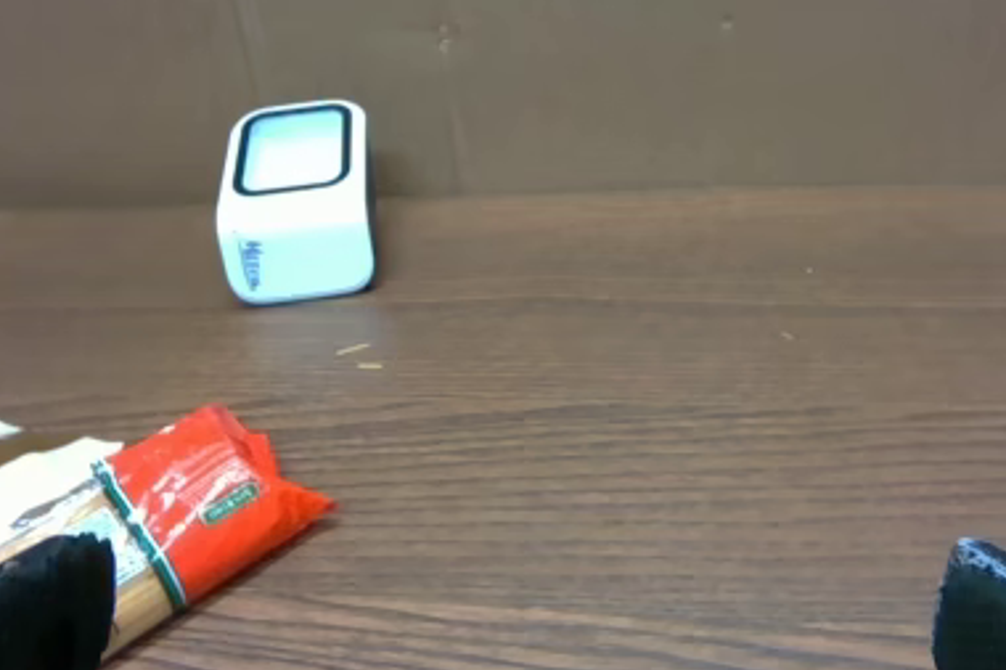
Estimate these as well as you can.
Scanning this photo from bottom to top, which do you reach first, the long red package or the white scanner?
the long red package
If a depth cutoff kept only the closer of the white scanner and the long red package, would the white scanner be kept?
no
